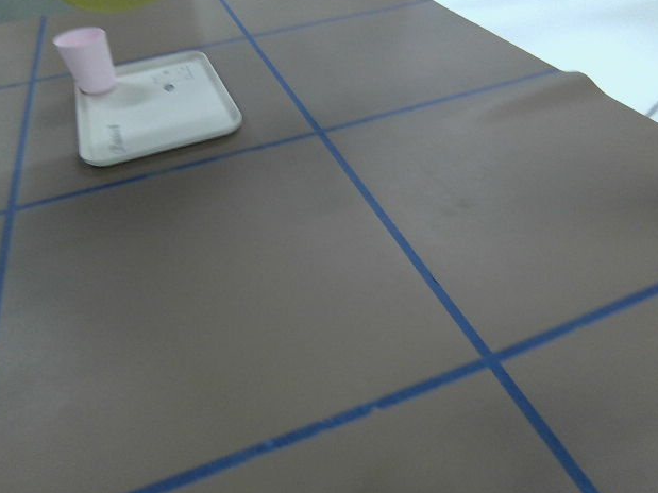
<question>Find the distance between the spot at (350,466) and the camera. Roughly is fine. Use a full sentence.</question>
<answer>By my estimate, the spot at (350,466) is 34 cm from the camera.</answer>
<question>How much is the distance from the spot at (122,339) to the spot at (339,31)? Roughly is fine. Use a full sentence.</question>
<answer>Measured point to point, the spot at (122,339) and the spot at (339,31) are 74 cm apart.</answer>
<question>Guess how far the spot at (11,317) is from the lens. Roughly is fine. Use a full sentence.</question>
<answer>Seen from the camera, the spot at (11,317) lies at a depth of 47 cm.</answer>
